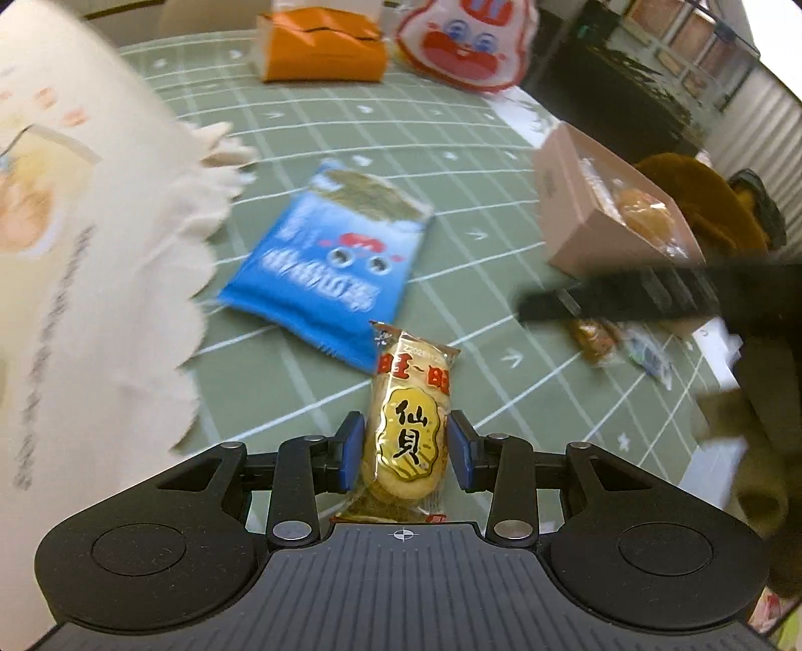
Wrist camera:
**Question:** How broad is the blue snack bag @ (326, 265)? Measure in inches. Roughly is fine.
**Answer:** 3 inches.

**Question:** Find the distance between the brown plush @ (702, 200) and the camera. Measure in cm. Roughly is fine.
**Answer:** 62 centimeters.

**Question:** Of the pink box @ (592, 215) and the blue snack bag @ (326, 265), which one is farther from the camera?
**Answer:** The pink box.

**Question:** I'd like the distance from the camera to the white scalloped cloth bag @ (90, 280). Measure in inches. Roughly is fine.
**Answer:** 5 inches.

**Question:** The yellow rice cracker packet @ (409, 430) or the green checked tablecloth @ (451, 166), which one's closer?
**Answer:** The yellow rice cracker packet.

